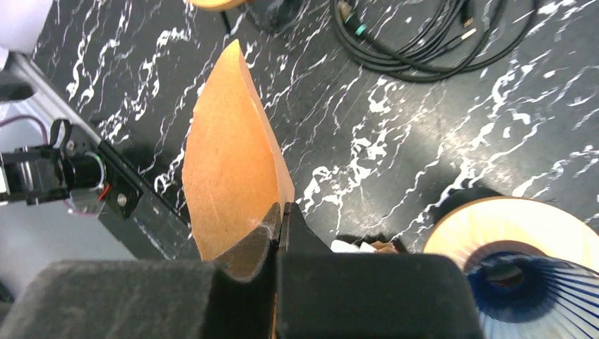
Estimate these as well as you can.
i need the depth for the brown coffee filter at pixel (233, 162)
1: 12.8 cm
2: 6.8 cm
1
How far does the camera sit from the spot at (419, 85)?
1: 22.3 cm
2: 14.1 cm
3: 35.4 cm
3
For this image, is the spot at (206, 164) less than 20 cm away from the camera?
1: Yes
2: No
1
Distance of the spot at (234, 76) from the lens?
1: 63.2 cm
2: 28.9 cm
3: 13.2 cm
3
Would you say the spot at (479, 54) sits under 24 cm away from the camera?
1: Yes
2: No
2
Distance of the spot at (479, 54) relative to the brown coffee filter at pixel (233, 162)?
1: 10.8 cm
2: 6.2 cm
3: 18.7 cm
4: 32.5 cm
4
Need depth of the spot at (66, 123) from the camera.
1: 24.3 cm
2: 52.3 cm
2
